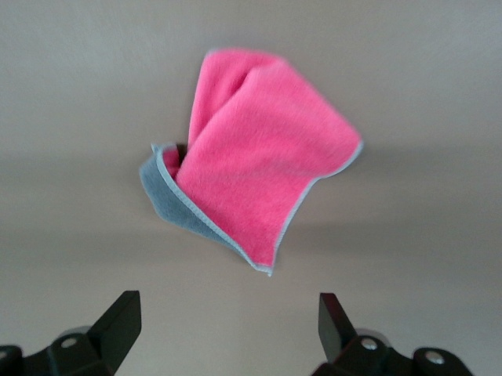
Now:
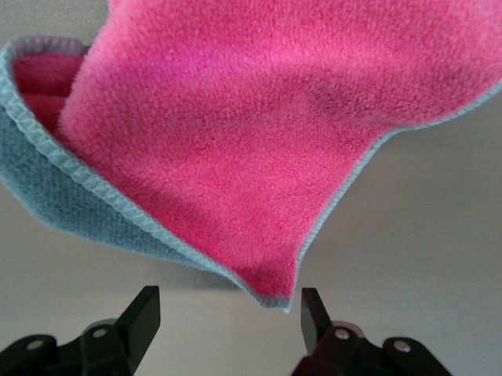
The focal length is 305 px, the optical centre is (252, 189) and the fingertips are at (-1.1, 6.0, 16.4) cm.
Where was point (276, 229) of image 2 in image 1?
[262, 229]
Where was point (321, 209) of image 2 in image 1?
[286, 218]
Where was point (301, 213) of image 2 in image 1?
[275, 221]
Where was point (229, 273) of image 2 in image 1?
[240, 250]
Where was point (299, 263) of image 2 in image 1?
[276, 249]
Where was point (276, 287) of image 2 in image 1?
[263, 261]
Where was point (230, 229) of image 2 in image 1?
[238, 228]
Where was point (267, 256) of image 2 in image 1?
[258, 244]
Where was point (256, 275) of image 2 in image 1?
[252, 253]
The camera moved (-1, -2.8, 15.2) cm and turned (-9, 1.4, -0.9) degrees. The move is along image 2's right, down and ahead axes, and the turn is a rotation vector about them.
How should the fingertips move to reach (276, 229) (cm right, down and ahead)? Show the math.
Same point in image 1: (262, 229)
Lens distortion: small
Corrected for the turn = (262, 229) rotated by (9, -1.4, 0.9) degrees = (254, 181)
Parallax in y = 181 - 229 = -48 px
Pixels from centre = 181 - 189 = -8 px
Depth = (focal length * move down - pixels from centre * move ahead) / parallax = (305 * (-2.8) - (-8) * 15.2) / (-48) = (-854 - (-121.6)) / (-48) = -732.4 / (-48) = 15.3 cm
Right of the camera = (x - centre x) * depth / focal length = (276 - 252) * 15.3 / 305 = 1.2 cm
Down from the camera = (y - centre y) * depth / focal length = (229 - 189) * 15.3 / 305 = 2.0 cm
From the fingertips = (right, down, depth) - fingertips = (1.2, 2.0, 15.3) - (-1.1, 6.0, 16.4) = (2.3, -4.0, -1.1) cm
Would closing now pinch that exact spot? no
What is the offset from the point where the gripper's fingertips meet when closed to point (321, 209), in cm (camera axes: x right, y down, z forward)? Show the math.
Same point in image 1: (286, 218)
Lens distortion: small
Corrected for the turn = (286, 218) rotated by (9, -1.4, 0.9) degrees = (278, 170)
Parallax in x = 278 - 321 = -43 px
Pixels from centre = 278 - 252 = 26 px
Depth = (focal length * move right - pixels from centre * move ahead) / parallax = (305 * (-1) - 26 * 15.2) / (-43) = (-305 - 395.2) / (-43) = -700.2 / (-43) = 16.3 cm
Right of the camera = (x - centre x) * depth / focal length = (321 - 252) * 16.3 / 305 = 3.7 cm
Down from the camera = (y - centre y) * depth / focal length = (209 - 189) * 16.3 / 305 = 1.1 cm
From the fingertips = (right, down, depth) - fingertips = (3.7, 1.1, 16.3) - (-1.1, 6.0, 16.4) = (4.8, -4.9, -0.1) cm
Would closing now pinch that exact spot? no
